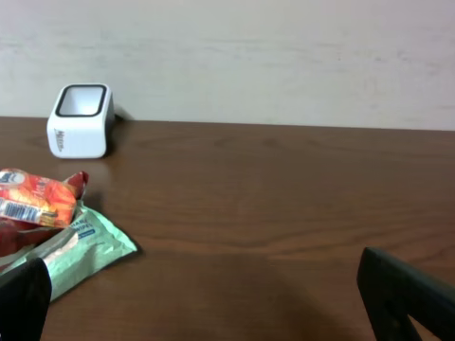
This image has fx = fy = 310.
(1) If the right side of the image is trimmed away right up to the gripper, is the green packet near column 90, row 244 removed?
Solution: no
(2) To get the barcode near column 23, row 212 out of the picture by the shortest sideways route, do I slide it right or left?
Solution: left
